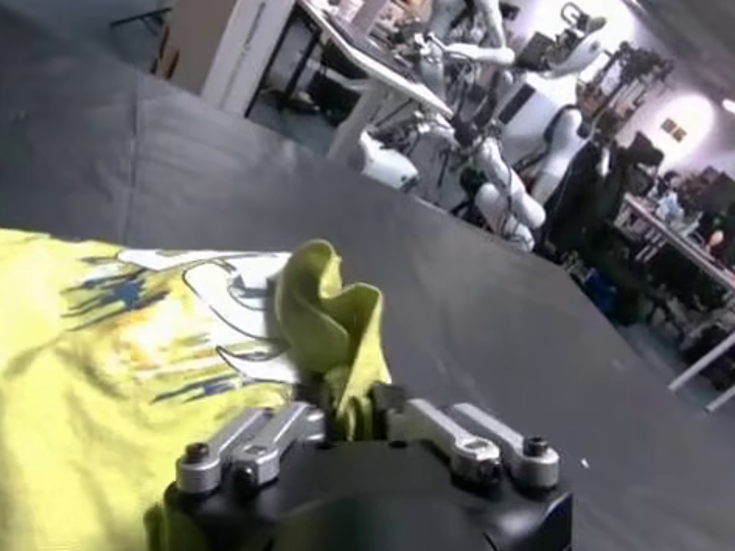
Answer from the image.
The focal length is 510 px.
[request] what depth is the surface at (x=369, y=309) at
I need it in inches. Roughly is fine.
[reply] It's about 11 in away.
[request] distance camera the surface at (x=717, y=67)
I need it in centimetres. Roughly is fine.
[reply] The surface at (x=717, y=67) sits about 535 cm away.
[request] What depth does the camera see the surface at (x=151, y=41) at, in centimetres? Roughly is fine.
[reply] I'd say 294 cm.
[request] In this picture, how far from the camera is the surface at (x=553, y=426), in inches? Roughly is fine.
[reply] Maybe 17 in.
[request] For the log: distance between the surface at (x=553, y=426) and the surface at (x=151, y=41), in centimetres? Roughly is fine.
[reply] Somewhere around 326 cm.
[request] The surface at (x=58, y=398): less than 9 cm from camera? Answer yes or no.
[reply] no
